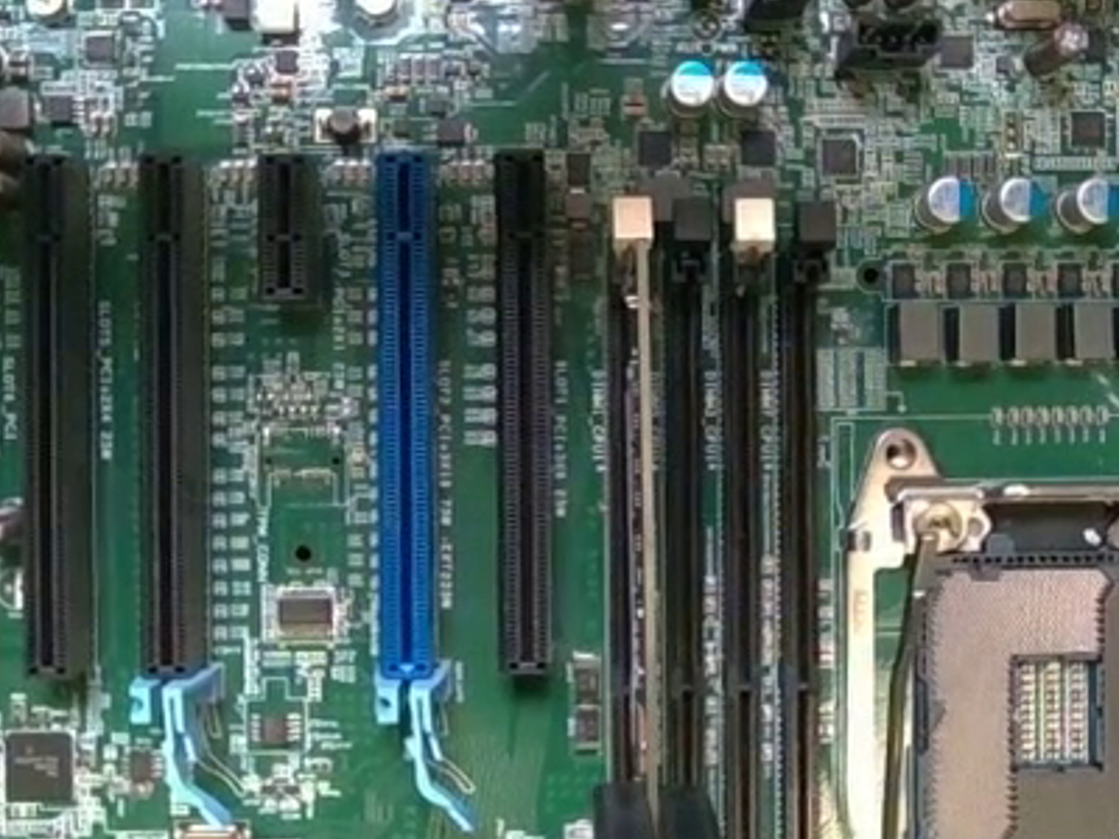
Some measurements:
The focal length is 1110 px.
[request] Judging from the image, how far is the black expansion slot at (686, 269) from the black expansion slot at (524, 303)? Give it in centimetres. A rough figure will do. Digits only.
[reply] 3
